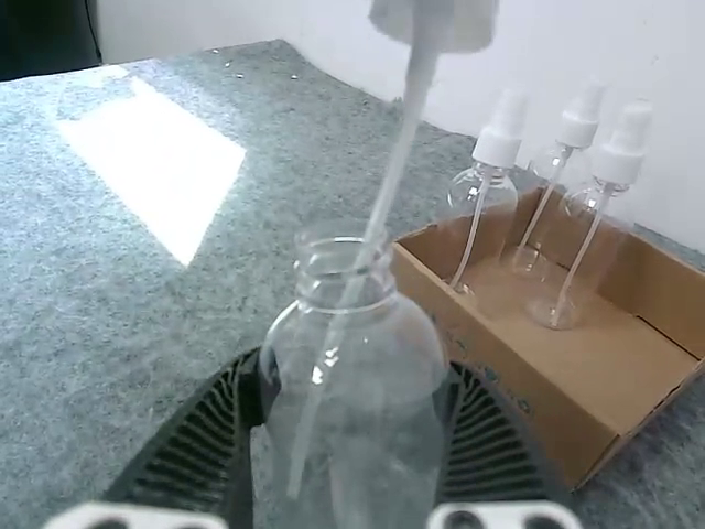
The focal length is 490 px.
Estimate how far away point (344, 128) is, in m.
0.564
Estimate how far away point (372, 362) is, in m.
0.112
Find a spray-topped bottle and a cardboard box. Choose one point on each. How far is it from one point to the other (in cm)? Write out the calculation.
Spray-topped bottle: pixel (483, 187), depth: about 29.0 cm
Cardboard box: pixel (588, 385), depth: about 31.5 cm
Offset in the image plane: about 14.1 cm
Depth offset = 31.5 - 29.0 = 2.5 cm
Distance = sqrt(offset in the image plane^2 + depth offset^2) = sqrt(14.1^2 + 2.5^2) = 14.3 cm
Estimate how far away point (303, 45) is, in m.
0.717
